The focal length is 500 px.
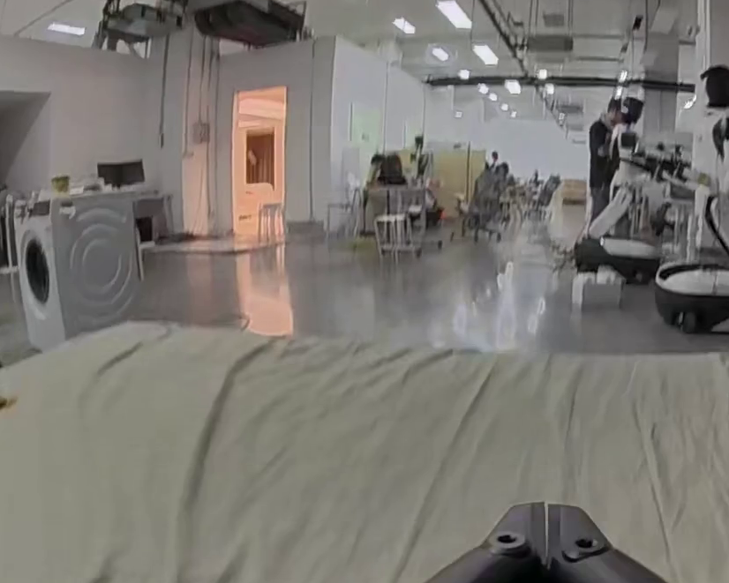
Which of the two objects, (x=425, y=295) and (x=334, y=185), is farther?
(x=334, y=185)

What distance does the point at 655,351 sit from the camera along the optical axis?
2.175 m

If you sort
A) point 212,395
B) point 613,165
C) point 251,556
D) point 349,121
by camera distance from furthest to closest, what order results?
1. point 349,121
2. point 613,165
3. point 212,395
4. point 251,556

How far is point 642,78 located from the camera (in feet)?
19.863

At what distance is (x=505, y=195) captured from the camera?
6.819m

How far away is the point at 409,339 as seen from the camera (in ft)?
9.641

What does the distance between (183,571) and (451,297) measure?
346.3 centimetres

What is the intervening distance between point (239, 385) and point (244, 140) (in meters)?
7.524

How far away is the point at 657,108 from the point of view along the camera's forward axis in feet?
19.619

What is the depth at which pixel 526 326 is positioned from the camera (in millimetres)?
2887

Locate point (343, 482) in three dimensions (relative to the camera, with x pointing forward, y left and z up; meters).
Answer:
(0.585, 0.035, -0.225)

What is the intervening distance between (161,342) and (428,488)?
0.862 metres

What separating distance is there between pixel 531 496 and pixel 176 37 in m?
8.670

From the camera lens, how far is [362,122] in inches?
295.50

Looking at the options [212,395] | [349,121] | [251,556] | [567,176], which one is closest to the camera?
[251,556]

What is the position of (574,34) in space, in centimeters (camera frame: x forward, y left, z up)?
(677.6, -302.1, 414.4)

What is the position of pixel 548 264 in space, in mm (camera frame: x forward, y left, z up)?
(4721, -1805, 278)

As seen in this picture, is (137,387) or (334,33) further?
(334,33)

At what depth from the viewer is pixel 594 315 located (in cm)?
292.5

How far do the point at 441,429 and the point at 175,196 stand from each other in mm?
7783

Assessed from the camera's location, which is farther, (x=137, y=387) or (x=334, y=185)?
(x=334, y=185)

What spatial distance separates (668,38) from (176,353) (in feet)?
24.990

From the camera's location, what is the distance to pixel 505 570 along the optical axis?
80 mm
